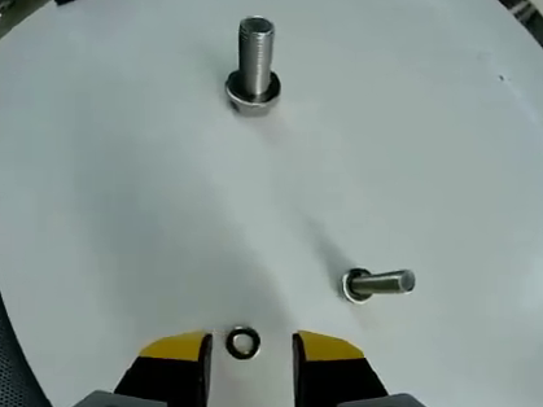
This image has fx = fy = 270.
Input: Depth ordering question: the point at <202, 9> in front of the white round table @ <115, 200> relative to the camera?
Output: no
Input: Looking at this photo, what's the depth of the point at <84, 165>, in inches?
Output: approx. 6.1 in
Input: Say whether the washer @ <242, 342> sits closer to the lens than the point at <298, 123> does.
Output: yes
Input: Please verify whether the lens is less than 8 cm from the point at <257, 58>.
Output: no
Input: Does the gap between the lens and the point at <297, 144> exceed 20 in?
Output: no
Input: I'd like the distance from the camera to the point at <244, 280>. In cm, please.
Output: approx. 14.6 cm
